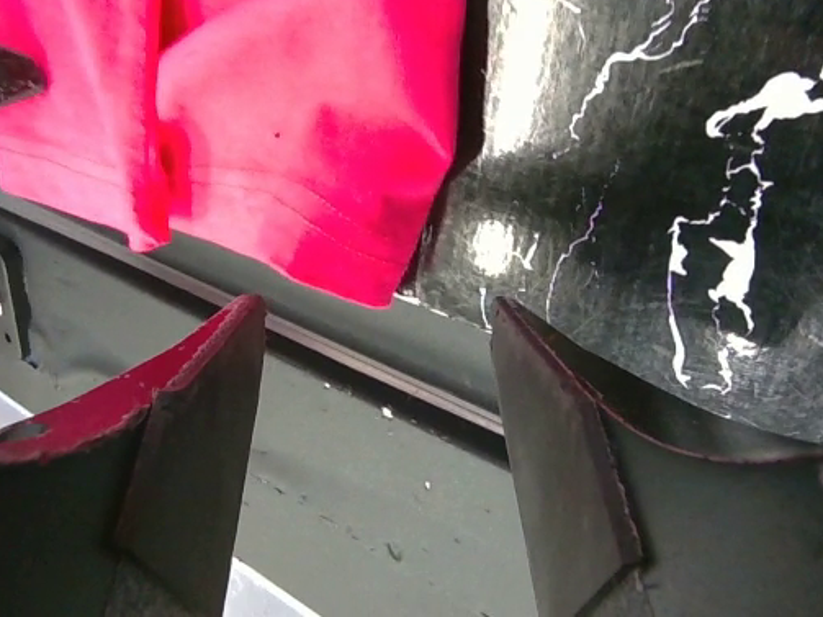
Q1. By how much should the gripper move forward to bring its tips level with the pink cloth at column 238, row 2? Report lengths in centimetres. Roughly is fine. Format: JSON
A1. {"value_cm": 9}

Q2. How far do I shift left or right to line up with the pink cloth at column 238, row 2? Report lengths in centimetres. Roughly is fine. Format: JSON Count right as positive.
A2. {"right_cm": -4}

